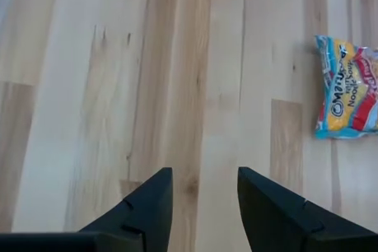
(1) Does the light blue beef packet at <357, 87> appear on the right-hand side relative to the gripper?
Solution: yes
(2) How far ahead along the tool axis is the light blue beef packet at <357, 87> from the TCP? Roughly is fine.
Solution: About 24 cm along the axis.
